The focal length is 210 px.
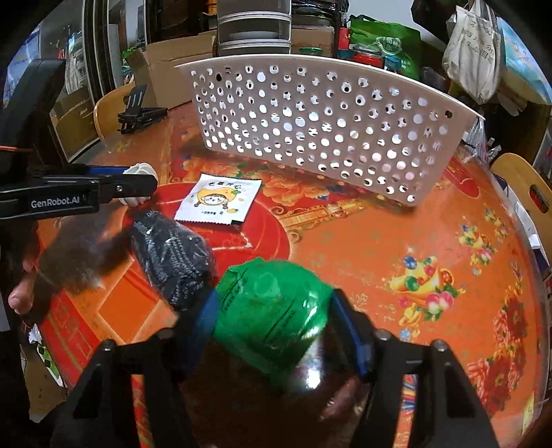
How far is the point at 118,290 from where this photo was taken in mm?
133

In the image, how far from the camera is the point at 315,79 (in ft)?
0.406

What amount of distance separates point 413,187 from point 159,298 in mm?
230

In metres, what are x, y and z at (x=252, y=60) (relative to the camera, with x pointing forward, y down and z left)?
(0.126, -0.142, 0.016)

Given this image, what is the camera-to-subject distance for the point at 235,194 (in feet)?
0.602

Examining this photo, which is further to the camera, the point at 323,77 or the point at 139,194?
the point at 139,194

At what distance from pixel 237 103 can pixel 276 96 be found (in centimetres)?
4.2

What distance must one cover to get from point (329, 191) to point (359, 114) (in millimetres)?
86

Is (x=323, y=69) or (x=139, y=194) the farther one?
(x=139, y=194)

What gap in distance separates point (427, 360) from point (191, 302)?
4.55 inches

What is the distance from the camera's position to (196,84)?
0.545 feet

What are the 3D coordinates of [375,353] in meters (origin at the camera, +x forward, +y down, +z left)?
(0.066, 0.045, -0.039)

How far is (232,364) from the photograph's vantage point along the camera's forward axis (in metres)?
0.107

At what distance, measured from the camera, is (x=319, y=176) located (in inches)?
8.61

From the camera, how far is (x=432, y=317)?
0.385 ft

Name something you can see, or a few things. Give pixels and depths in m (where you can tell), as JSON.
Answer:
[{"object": "cartoon girl", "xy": [219, 198], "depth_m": 0.179}, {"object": "wooden chair", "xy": [524, 186]}, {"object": "green plastic packet", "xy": [273, 310], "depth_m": 0.102}, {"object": "white perforated basket", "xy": [328, 124], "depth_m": 0.152}]

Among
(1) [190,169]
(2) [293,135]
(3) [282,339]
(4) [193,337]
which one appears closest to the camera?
(4) [193,337]

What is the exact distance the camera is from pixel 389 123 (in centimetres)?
12.6
